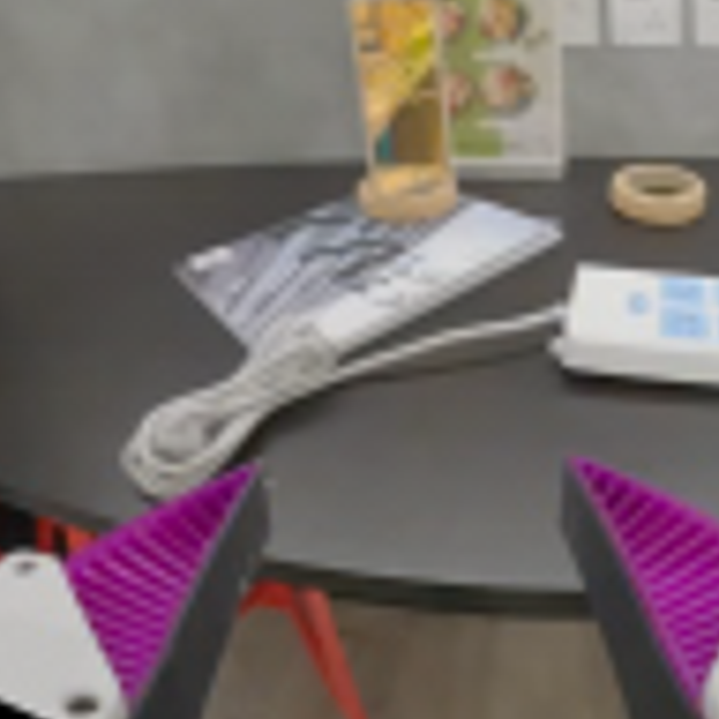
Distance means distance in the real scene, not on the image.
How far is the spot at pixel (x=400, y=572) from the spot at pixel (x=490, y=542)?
2.0 inches
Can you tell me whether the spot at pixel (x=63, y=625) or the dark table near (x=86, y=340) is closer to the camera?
the spot at pixel (x=63, y=625)
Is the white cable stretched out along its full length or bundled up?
Mostly bundled up
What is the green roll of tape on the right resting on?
The table, but the roll is beige, not green.
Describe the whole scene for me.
A gripper with purple ribbed fingers reaches toward a dark table with a curved edge. On the table are a white device with a bundled cable, a printed sheet or booklet, a colourful upright stand on a round base and a beige ring that looks like tape. A grey wall is behind it, and red legs or bars show below the table edge.
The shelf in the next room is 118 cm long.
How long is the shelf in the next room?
118 cm
